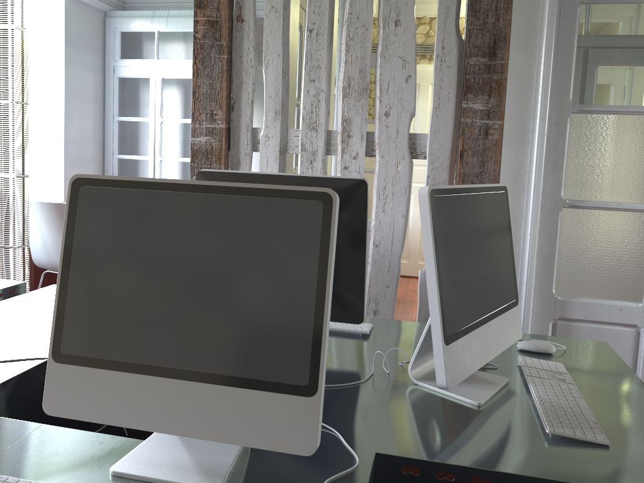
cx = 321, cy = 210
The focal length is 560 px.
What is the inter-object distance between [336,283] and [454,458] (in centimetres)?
61

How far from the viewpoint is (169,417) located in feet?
2.98

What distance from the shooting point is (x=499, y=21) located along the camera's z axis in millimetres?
2388

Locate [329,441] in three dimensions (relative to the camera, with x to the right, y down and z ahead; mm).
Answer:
(15, 436, 1053)

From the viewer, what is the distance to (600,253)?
244cm

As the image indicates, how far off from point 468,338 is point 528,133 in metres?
1.44

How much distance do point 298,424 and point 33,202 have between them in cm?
314

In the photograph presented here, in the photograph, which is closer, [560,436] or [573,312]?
[560,436]

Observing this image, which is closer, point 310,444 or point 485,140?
point 310,444

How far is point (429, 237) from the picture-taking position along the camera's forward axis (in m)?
1.13

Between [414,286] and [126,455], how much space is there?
4.88 m

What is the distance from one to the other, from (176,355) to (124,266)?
0.18 metres

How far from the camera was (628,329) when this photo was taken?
2439 mm

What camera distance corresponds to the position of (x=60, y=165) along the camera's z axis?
5.77 metres

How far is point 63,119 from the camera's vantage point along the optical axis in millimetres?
5715

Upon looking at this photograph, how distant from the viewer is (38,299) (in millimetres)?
1920

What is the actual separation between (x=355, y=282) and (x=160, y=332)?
2.30 ft

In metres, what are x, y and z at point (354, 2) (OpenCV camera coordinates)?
(0.15, -0.95, 2.55)

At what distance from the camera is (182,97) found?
21.4 ft

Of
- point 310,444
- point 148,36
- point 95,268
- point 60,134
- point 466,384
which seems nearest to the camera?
point 310,444

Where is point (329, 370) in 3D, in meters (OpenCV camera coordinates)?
(0.02, 0.40, 1.40)

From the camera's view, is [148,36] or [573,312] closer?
[573,312]

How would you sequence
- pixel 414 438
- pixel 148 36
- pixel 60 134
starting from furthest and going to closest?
pixel 148 36
pixel 60 134
pixel 414 438
